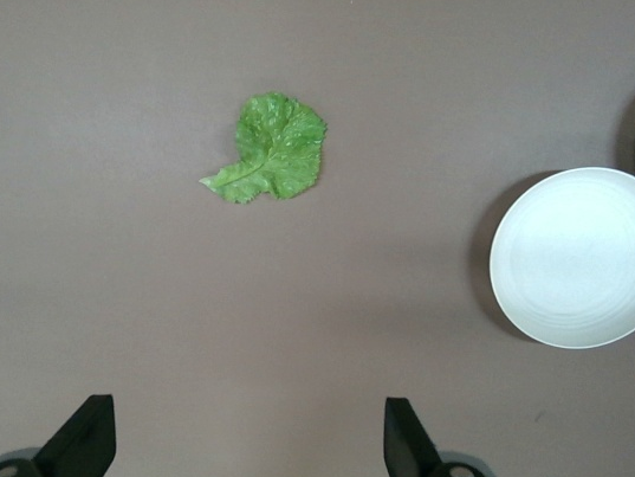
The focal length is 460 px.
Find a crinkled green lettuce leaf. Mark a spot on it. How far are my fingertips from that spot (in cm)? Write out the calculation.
Where the fingertips would meet: at (249, 423), depth: about 16.4 cm
Crinkled green lettuce leaf: at (269, 148), depth: about 58.1 cm
Forward = object depth - fingertip depth = 58.1 - 16.4 = 41.7 cm
Right of the fingertips: about -0.1 cm
Down from the fingertips: about -19.1 cm
Straight-line distance = sqrt(forward^2 + right^2 + down^2) = sqrt(41.7^2 + (-0.1)^2 + (-19.1)^2) = 45.9 cm
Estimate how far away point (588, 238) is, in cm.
57.2
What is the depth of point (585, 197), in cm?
56.5
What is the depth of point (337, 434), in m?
0.638
